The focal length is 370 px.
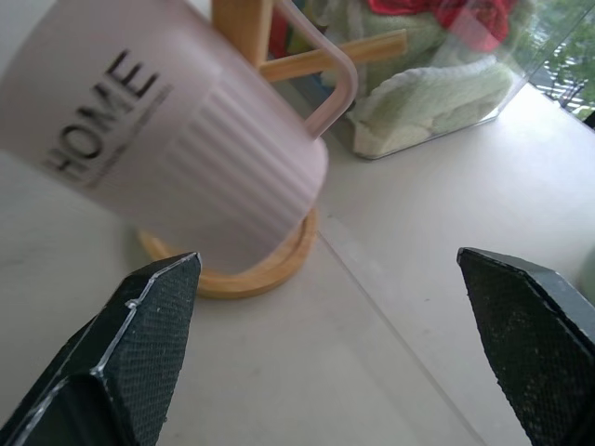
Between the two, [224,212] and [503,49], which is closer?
[224,212]

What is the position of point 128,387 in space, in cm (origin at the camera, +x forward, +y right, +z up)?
(6.1, -2.8, -2.8)

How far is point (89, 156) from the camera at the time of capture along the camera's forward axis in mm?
115

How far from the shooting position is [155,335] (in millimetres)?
72

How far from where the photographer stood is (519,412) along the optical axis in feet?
0.244

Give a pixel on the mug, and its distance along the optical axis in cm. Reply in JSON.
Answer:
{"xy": [168, 138], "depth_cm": 11.8}

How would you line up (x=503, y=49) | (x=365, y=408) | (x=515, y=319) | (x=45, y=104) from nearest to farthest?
(x=515, y=319)
(x=45, y=104)
(x=365, y=408)
(x=503, y=49)

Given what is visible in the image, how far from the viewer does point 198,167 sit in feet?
0.416

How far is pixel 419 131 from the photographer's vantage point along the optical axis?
31.5 centimetres

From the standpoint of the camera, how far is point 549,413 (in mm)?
65

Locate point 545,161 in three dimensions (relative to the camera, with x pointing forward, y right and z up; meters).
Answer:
(0.358, 0.249, 0.061)

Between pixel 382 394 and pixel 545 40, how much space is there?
12.43 inches

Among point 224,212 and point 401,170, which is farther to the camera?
point 401,170

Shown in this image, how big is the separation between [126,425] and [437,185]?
30.0 cm

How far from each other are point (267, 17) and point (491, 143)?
303mm

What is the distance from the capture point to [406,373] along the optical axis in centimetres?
22.4

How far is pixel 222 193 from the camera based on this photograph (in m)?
0.137

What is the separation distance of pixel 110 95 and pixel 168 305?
68 millimetres
